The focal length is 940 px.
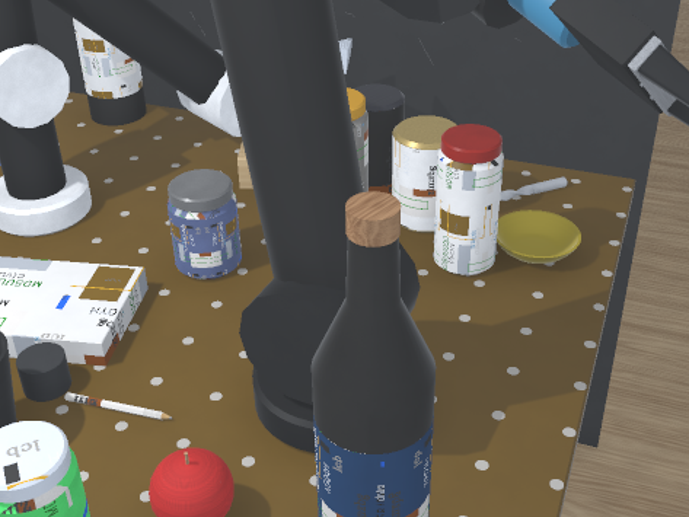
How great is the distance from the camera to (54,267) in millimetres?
940

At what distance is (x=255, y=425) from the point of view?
2.600 ft

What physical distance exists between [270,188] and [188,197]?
0.26m

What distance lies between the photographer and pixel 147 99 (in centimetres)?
166.7

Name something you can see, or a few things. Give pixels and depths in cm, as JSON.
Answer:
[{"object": "jar", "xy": [468, 198], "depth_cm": 90.4}, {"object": "cylinder", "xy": [44, 372], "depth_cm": 80.3}]

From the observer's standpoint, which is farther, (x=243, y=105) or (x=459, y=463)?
(x=459, y=463)

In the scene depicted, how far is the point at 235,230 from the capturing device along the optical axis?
0.95 m

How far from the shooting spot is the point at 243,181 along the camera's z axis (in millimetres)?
1109

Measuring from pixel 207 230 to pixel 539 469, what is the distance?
392 mm

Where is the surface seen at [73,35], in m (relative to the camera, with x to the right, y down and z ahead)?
(-0.480, -0.395, 1.647)

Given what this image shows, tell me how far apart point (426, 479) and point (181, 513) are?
0.607ft

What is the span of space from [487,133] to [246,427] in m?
0.36

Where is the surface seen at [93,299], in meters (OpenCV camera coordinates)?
(-0.240, 0.039, 0.895)

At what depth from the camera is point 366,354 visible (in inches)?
21.07

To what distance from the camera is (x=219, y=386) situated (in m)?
0.83

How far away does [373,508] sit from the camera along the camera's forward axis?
1.934 ft
